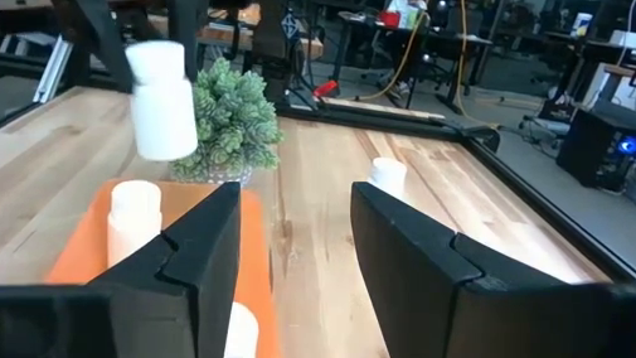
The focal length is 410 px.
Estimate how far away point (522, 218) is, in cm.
52.8
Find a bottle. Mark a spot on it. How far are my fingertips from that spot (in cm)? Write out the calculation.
Where the fingertips would meet: pixel (305, 205), depth ≈ 10.9 cm
Bottle: pixel (163, 112), depth ≈ 25.5 cm
Forward = object depth - fingertip depth = 25.5 - 10.9 = 14.6 cm
Right of the fingertips ≈ -7.4 cm
Down from the fingertips ≈ -3.2 cm
Distance = √(forward² + right² + down²) = √(14.6² + (-7.4)² + (-3.2)²) = 16.7 cm
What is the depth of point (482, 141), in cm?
75.5
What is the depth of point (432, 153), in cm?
70.4
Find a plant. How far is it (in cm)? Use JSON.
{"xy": [236, 115], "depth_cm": 40.1}
